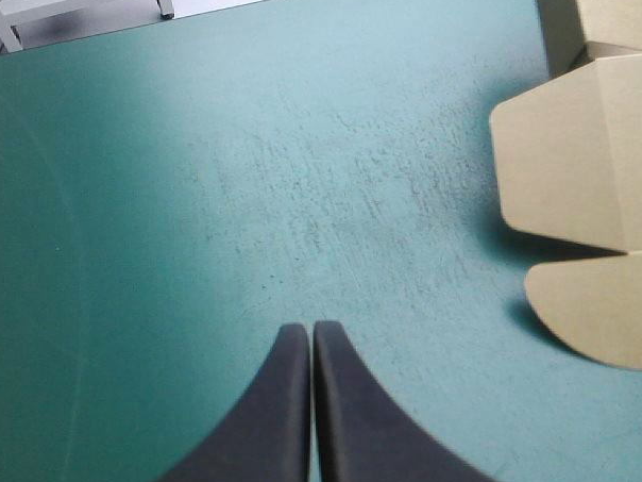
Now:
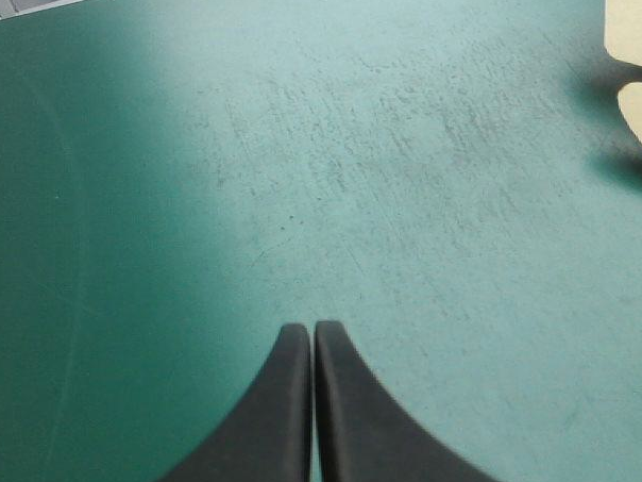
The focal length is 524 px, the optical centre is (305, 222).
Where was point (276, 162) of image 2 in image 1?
[259, 220]
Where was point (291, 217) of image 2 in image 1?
[272, 276]
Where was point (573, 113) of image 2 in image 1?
hidden
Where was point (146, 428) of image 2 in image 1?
[141, 475]
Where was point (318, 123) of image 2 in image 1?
[298, 182]
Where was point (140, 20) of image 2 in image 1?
[133, 64]
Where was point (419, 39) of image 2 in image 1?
[393, 99]
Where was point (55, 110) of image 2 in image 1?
[54, 157]
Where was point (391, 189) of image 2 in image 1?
[361, 252]
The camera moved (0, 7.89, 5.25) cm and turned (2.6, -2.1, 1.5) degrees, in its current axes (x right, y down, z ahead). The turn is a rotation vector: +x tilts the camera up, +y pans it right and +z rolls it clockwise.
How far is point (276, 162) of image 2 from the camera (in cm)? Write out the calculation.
Same point in image 1: (259, 220)
Lens distortion: small
Without the rotation = (259, 220) rotated by (-2.6, 2.1, -1.5) degrees = (279, 245)
Shift in y = 245 - 162 = 83 px
Pixels from centre = 245 - 222 = 23 px
Depth = (focal length * move down - pixels from centre * move ahead) / shift = (524 * 7.89 - 23 * 5.25) / 83 = (4134.36 - 120.75) / 83 = 4013.61 / 83 = 48.4 cm
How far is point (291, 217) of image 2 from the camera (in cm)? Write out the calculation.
Same point in image 1: (272, 276)
Lens distortion: small
Without the rotation = (272, 276) rotated by (-2.6, 2.1, -1.5) degrees = (293, 301)
Shift in y = 301 - 217 = 84 px
Pixels from centre = 301 - 222 = 79 px
Depth = (focal length * move down - pixels from centre * move ahead) / shift = (524 * 7.89 - 79 * 5.25) / 84 = (4134.36 - 414.75) / 84 = 3719.61 / 84 = 44.3 cm
